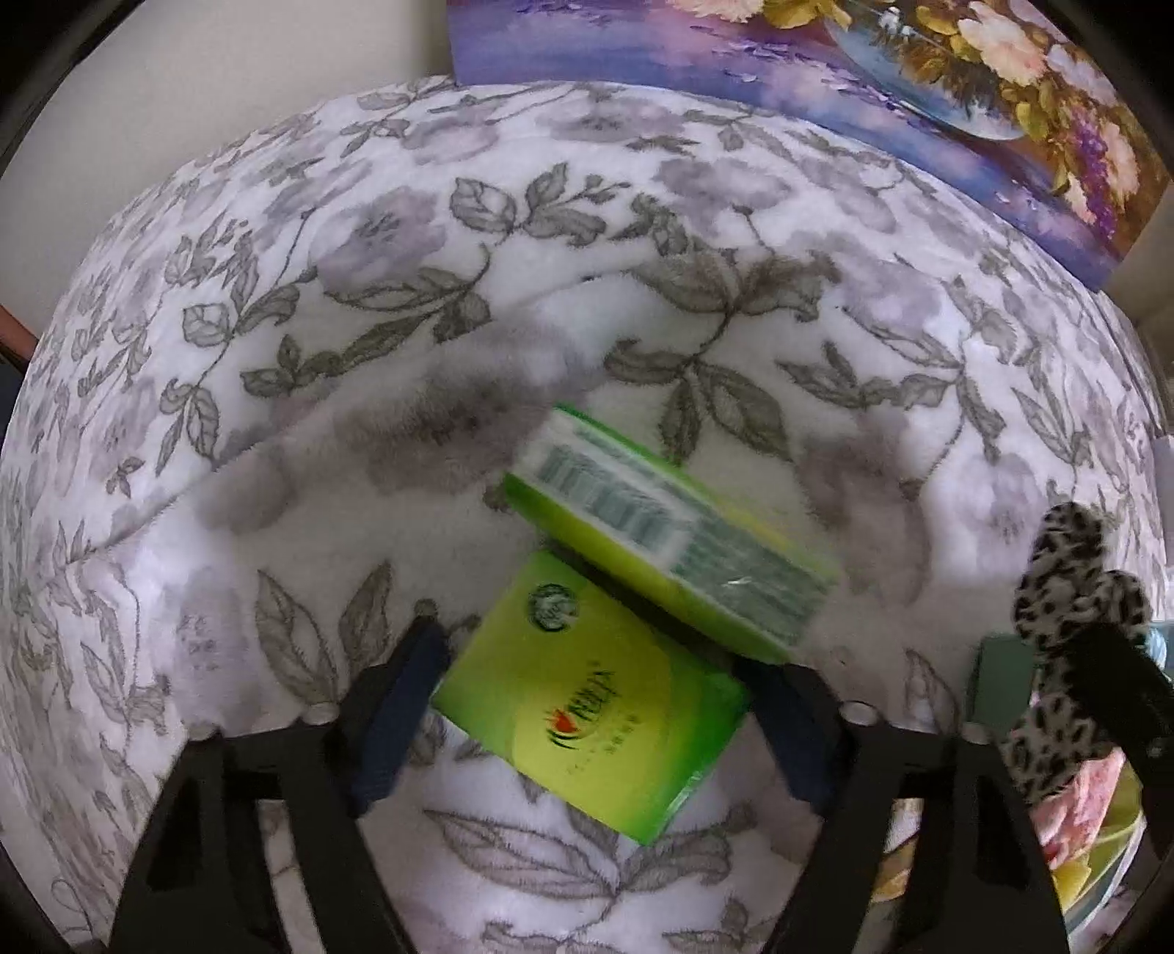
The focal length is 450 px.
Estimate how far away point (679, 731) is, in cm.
9.0
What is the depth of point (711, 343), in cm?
14.0
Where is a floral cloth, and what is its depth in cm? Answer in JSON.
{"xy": [291, 372], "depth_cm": 13.9}
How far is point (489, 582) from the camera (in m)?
0.122
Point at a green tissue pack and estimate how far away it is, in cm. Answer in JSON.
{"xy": [613, 501], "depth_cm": 8.0}
